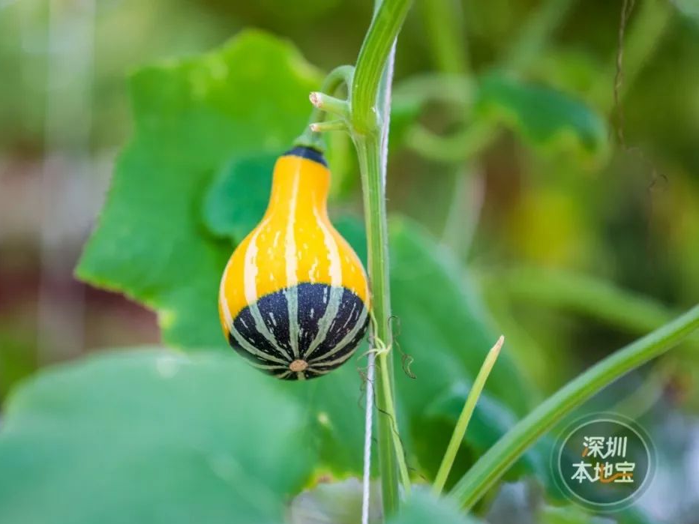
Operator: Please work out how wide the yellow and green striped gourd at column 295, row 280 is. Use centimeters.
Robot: about 6.5 centimeters
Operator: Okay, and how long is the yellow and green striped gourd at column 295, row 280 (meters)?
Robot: about 0.105 meters
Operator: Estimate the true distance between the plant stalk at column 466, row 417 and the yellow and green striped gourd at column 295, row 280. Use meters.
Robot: about 0.099 meters
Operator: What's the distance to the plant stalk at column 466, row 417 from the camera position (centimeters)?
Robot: about 55.3 centimeters
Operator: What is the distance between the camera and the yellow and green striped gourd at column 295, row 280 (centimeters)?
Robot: about 55.2 centimeters
